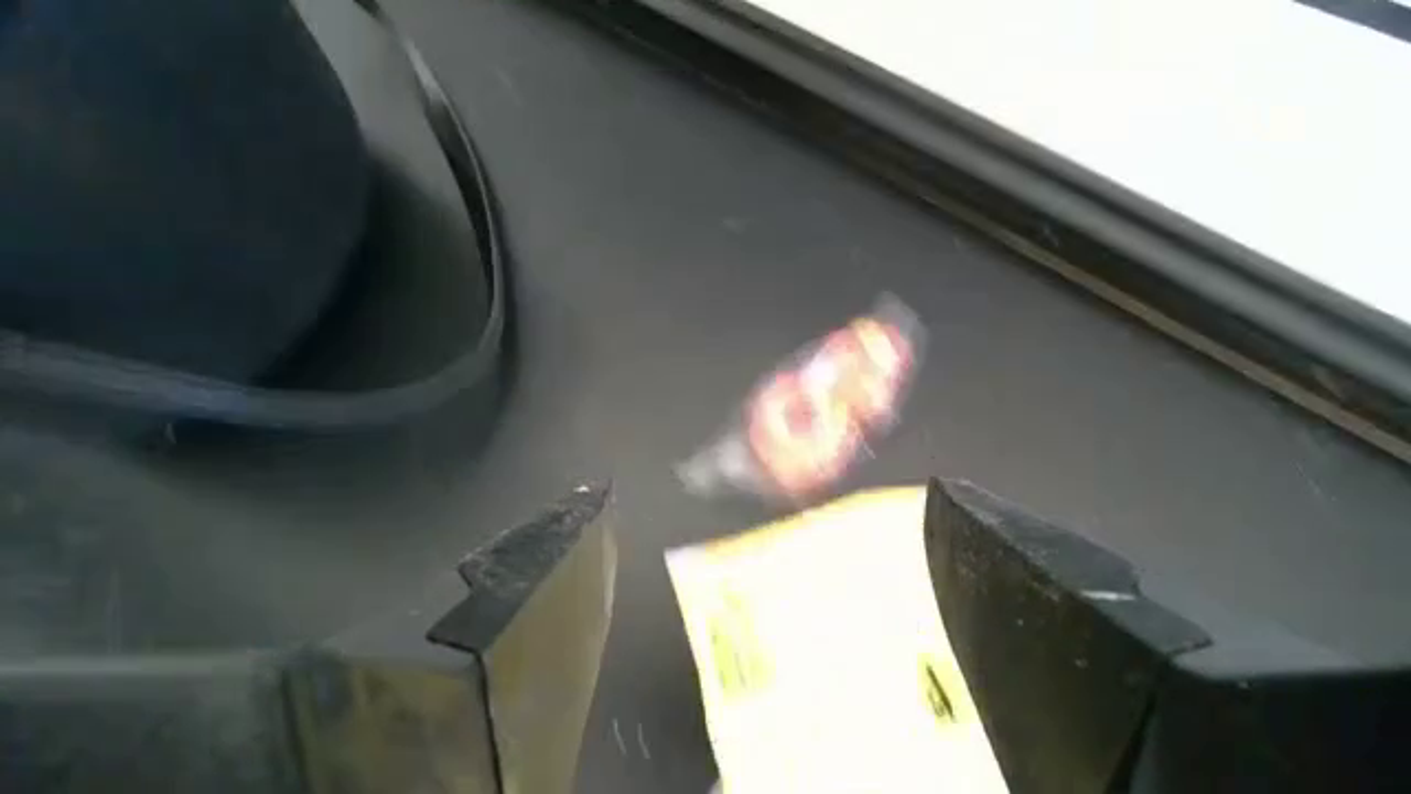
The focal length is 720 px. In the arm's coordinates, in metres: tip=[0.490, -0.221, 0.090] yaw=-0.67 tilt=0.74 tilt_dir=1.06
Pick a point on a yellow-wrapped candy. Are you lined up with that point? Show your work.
Yellow-wrapped candy: at (827, 640)
Where the gripper would land if lowered straight down: (789, 576)
Gap right in the picture ≈ 0.009 m
Gap up in the picture ≈ -0.016 m
Picture right, in the arm's axes = (cos(yaw), sin(yaw)) = (cos(-0.67), sin(-0.67)) = (0.784, -0.621)
Picture up, in the arm's axes = (-sin(yaw), cos(yaw)) = (0.621, 0.784)
Move = gap right · picture right + gap up · picture up = 0.009 · (0.784, -0.621) + (-0.016) · (0.621, 0.784) = (-0.003, -0.018) m
Goal = tip + move = (0.490, -0.221) + (-0.003, -0.018) = (0.487, -0.239) m
Length of the move = √((-0.003)² + (-0.018)²) = 0.018 m
Lined up (within 0.02 m)? 0.018 < 0.02, so yes
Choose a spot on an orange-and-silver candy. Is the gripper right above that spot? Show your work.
Orange-and-silver candy: at (816, 409)
Where the gripper would land if lowered straight down: (789, 576)
Gap right in the picture ≈ 0.010 m
Gap up in the picture ≈ 0.047 m
Picture right, in the arm's axes = (cos(yaw), sin(yaw)) = (cos(-0.67), sin(-0.67)) = (0.784, -0.621)
Picture up, in the arm's axes = (-sin(yaw), cos(yaw)) = (0.621, 0.784)
Move = gap right · picture right + gap up · picture up = 0.010 · (0.784, -0.621) + 0.047 · (0.621, 0.784) = (0.037, 0.031) m
Goal = tip + move = (0.490, -0.221) + (0.037, 0.031) = (0.527, -0.190) m
Length of the move = √(0.037² + 0.031²) = 0.048 m
Lined up (within 0.02 m)? 0.048 ≥ 0.02, so no
